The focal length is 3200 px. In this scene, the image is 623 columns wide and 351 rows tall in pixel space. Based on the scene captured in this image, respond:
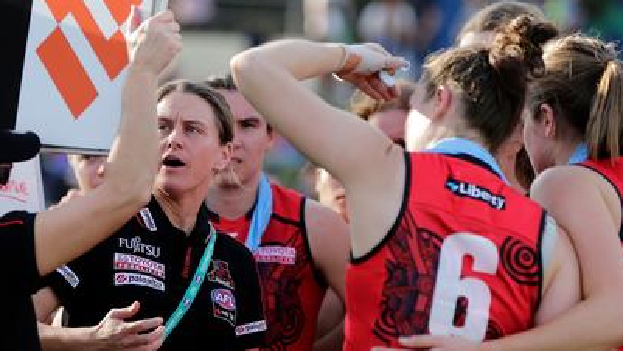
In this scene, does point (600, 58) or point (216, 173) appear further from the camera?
point (216, 173)

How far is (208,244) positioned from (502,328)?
1879mm

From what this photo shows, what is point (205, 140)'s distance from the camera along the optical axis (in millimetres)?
10865

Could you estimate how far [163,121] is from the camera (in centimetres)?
1102

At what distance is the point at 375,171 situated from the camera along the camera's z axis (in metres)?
8.54

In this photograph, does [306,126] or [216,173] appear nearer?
[306,126]

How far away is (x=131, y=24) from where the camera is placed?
953 cm

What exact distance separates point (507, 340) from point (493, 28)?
396 cm

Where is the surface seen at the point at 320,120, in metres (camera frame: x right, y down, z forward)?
(0.02, -0.15, 8.47)

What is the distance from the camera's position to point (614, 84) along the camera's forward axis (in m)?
9.32

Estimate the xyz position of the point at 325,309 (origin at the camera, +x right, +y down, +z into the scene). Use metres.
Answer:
(0.05, 0.49, 11.79)

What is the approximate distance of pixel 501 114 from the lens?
920 cm

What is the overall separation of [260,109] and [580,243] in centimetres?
103

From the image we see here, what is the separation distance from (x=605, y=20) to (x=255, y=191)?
1578 inches

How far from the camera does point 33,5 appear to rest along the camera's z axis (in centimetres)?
977

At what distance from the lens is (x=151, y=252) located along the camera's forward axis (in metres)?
10.2

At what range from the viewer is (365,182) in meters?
8.54

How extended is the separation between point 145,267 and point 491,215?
1.78 meters

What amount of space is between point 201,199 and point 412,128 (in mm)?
1321

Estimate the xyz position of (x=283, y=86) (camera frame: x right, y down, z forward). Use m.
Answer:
(-0.07, -0.24, 8.53)

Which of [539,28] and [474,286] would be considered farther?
[539,28]
